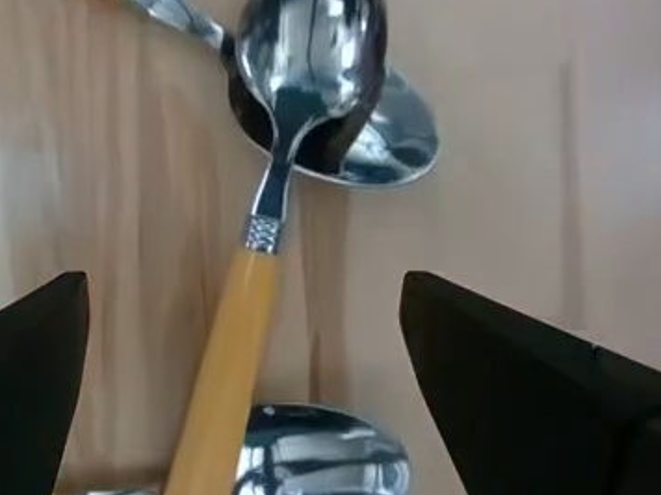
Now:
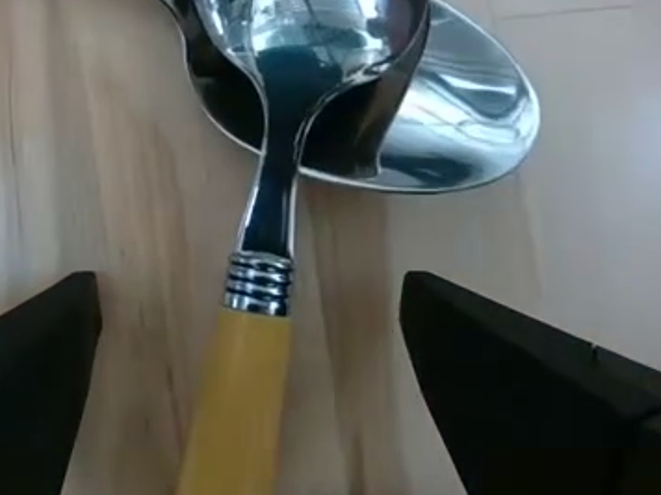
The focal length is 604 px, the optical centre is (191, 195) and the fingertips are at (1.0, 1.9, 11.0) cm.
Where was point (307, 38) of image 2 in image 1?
[305, 81]
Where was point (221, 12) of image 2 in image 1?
[252, 59]
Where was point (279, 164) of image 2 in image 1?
[279, 166]
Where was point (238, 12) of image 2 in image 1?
[263, 60]
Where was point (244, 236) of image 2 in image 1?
[256, 205]
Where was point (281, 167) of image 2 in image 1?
[280, 168]
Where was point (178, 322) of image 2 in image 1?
[211, 253]
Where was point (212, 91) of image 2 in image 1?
[242, 114]
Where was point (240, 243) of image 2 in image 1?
[254, 209]
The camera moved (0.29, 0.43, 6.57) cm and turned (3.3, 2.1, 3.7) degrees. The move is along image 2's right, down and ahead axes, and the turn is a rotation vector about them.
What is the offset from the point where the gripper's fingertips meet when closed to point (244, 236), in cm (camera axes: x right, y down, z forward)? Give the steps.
Match in image 1: (256, 205)
Lens distortion: small
Corrected for the turn = (256, 205) rotated by (-3.3, -2.1, -3.7) degrees = (235, 236)
Disparity in x = 235 - 244 = -9 px, too small to triangulate
Depth by eye ≈ 9.5 cm
Right of the camera = (x - centre x) * depth / focal length = (244 - 191) * 9.5 / 604 = 0.8 cm
Down from the camera = (y - centre y) * depth / focal length = (236 - 195) * 9.5 / 604 = 0.6 cm
From the fingertips = (right, down, depth) - fingertips = (0.8, 0.6, 9.5) - (1.0, 1.9, 11.0) = (-0.2, -1.3, -1.5) cm
Would the fingertips close on that exact spot? maybe
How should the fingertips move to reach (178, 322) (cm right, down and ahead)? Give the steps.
Match in image 1: (211, 253)
Lens distortion: small
Corrected for the turn = (211, 253) rotated by (-3.3, -2.1, -3.7) degrees = (194, 288)
Disparity in y = 288 - 322 = -34 px
Pixels from centre = 288 - 195 = 93 px
Depth = (focal length * move down - pixels from centre * move ahead) / disparity = (604 * 0.43 - 93 * 6.57) / (-34) = (259.72 - 611.01) / (-34) = -351.29 / (-34) = 10.3 cm
Right of the camera = (x - centre x) * depth / focal length = (178 - 191) * 10.3 / 604 = -0.2 cm
Down from the camera = (y - centre y) * depth / focal length = (322 - 195) * 10.3 / 604 = 2.2 cm
From the fingertips = (right, down, depth) - fingertips = (-0.2, 2.2, 10.3) - (1.0, 1.9, 11.0) = (-1.2, 0.3, -0.7) cm
Would the fingertips close on that exact spot? yes
